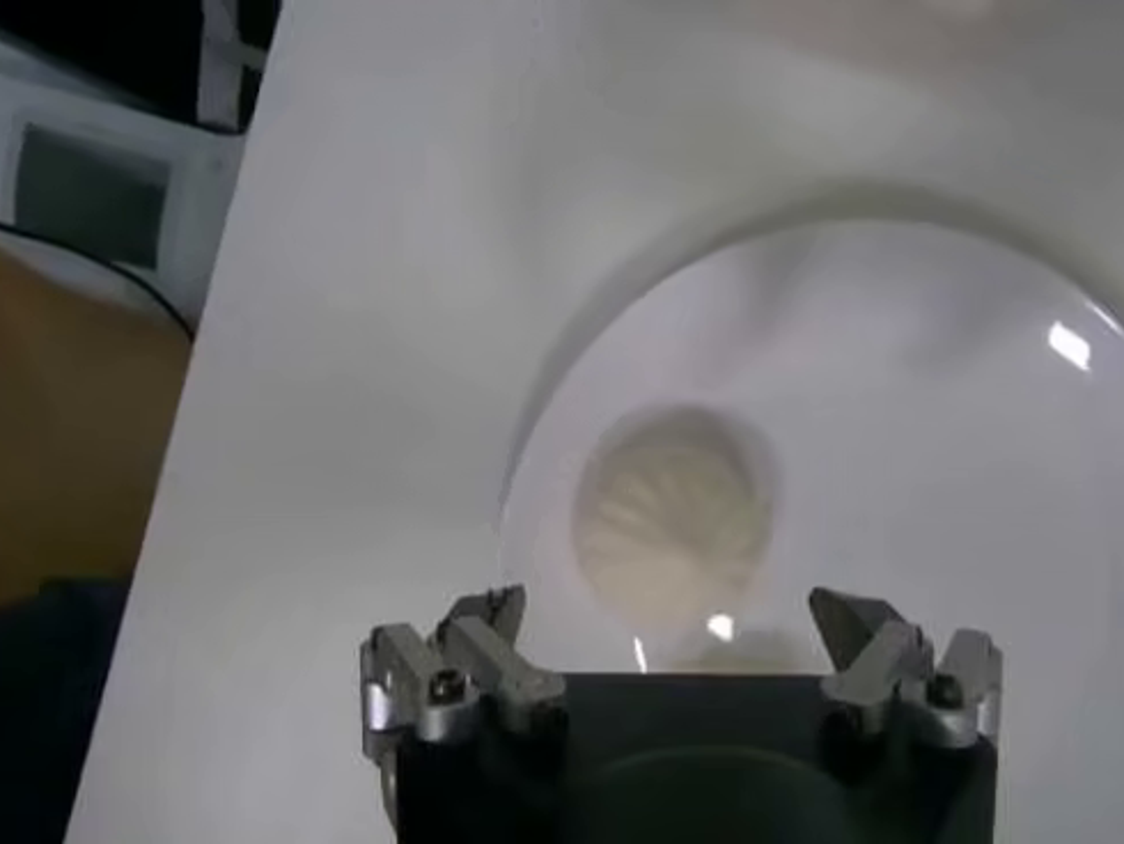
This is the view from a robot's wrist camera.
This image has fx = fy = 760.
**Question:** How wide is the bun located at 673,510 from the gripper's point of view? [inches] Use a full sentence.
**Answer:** In reality, the bun located at 673,510 is 3.4 inches wide.

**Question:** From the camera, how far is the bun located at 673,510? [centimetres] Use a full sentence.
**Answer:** The estimated depth of the bun located at 673,510 from the camera is 33.9 centimetres.

